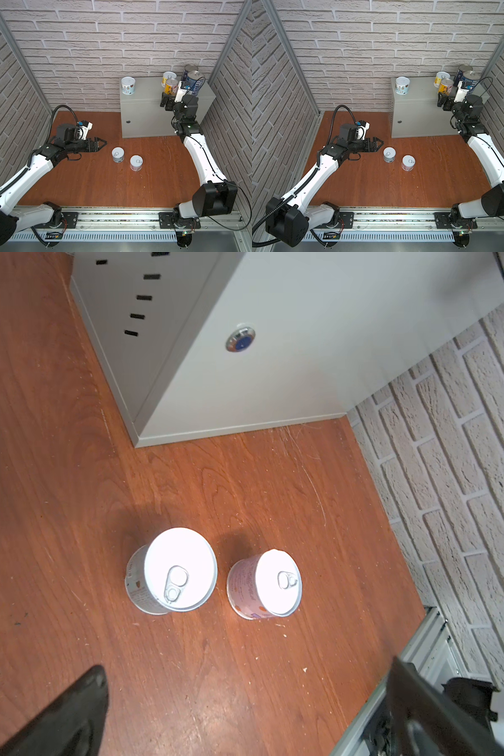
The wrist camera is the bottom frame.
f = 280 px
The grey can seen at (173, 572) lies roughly 19 cm from the fingertips.
